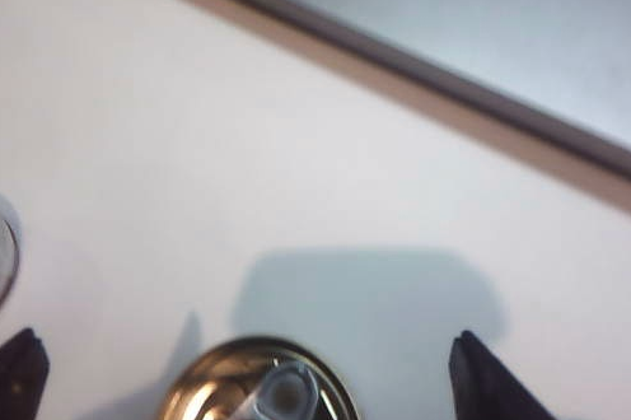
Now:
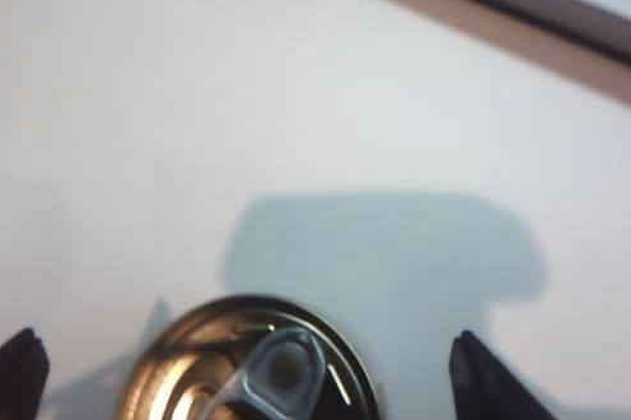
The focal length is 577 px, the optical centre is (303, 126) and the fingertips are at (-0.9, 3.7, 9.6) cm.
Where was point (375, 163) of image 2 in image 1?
[361, 226]
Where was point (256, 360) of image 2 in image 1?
[263, 388]
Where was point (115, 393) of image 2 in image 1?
[149, 415]
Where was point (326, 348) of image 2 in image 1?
[319, 378]
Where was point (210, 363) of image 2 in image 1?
[227, 391]
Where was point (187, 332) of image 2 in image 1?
[207, 366]
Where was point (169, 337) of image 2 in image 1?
[193, 370]
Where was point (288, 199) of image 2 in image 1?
[287, 255]
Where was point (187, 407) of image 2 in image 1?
out of view
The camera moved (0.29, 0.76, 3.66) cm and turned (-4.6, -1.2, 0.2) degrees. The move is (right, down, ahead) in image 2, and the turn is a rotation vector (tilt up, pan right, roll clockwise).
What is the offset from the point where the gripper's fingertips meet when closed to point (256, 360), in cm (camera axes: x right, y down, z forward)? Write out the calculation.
Same point in image 1: (263, 388)
Lens distortion: small
Corrected for the turn = (263, 388) rotated by (4.6, 1.2, -0.2) degrees = (277, 334)
Parallax in y = 334 − 360 = -26 px
Pixels from centre = 334 − 126 = 208 px
Depth = (focal length × move down − pixels from centre × move ahead) ÷ parallax = (577 × 0.76 − 208 × 3.66) ÷ (-26) = (438.52 − 761.28) ÷ (-26) = -322.76 ÷ (-26) = 12.4 cm
Right of the camera = (x − centre x) × depth ÷ focal length = (256 − 303) × 12.4 ÷ 577 = -1.0 cm
Down from the camera = (y − centre y) × depth ÷ focal length = (360 − 126) × 12.4 ÷ 577 = 5.0 cm
From the fingertips = (right, down, depth) − fingertips = (-1.0, 5.0, 12.4) − (-0.9, 3.7, 9.6) = (-0.1, 1.3, 2.8) cm
Would the fingertips close on that exact spot? no
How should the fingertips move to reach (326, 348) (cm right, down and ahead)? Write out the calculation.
Same point in image 1: (319, 378)
Lens distortion: small
Corrected for the turn = (319, 378) rotated by (4.6, 1.2, -0.2) degrees = (331, 325)
Parallax in y = 325 − 348 = -23 px
Pixels from centre = 325 − 126 = 199 px
Depth = (focal length × move down − pixels from centre × move ahead) ÷ parallax = (577 × 0.76 − 199 × 3.66) ÷ (-23) = (438.52 − 728.34) ÷ (-23) = -289.82 ÷ (-23) = 12.6 cm
Right of the camera = (x − centre x) × depth ÷ focal length = (326 − 303) × 12.6 ÷ 577 = 0.5 cm
Down from the camera = (y − centre y) × depth ÷ focal length = (348 − 126) × 12.6 ÷ 577 = 4.8 cm
From the fingertips = (right, down, depth) − fingertips = (0.5, 4.8, 12.6) − (-0.9, 3.7, 9.6) = (1.4, 1.1, 3.0) cm
Would the fingertips close on that exact spot? no
